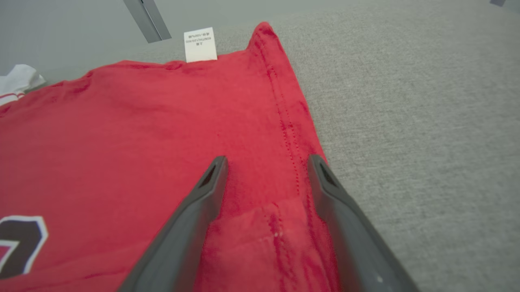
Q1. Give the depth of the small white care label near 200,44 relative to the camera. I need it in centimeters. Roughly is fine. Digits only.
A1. 17

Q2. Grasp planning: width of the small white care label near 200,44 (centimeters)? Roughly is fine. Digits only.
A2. 3

